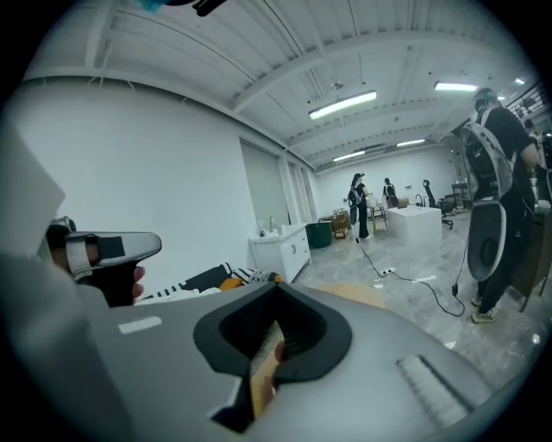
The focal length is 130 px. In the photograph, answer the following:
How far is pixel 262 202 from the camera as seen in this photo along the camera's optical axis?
244.2 centimetres

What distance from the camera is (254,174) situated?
239.2 centimetres

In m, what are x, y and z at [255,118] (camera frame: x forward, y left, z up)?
(2.090, 0.411, 1.864)

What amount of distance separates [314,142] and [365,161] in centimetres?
220.4

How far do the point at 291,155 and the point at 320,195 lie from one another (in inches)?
74.64

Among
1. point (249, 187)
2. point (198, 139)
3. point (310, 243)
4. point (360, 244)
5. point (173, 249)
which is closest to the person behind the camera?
point (173, 249)

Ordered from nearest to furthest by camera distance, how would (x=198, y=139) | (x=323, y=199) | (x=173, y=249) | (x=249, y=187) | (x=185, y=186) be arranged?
(x=173, y=249) < (x=185, y=186) < (x=198, y=139) < (x=249, y=187) < (x=323, y=199)

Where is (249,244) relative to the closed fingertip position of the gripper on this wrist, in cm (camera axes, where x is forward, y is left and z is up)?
(161.5, 37.0, -30.2)

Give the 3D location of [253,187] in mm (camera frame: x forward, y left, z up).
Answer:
(2275, 437, 545)

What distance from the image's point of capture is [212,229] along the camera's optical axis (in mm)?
1308

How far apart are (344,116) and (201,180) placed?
3206mm

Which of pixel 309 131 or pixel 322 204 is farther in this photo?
pixel 322 204

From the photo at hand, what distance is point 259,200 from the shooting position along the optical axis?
2.366 meters

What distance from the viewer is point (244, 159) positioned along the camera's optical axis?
2210 mm

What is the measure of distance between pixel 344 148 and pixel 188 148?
4.508 m

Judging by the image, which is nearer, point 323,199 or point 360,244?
point 360,244

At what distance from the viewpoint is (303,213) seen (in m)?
3.947

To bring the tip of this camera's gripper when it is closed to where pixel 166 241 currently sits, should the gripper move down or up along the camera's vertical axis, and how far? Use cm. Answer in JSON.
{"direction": "down", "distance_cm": 14.0}

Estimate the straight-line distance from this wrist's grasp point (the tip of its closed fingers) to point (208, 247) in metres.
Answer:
1.339

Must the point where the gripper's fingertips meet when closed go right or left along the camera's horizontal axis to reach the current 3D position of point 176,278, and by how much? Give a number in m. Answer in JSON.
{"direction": "left", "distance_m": 0.857}

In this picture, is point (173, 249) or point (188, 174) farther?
point (188, 174)

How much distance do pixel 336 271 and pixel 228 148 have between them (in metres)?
2.414

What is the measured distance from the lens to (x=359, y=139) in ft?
11.511

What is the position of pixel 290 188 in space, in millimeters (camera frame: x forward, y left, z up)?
(3311, -322, 765)

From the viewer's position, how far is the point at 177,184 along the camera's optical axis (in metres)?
1.048

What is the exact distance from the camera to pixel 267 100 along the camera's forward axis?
66.77 inches

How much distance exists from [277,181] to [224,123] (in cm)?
174.8
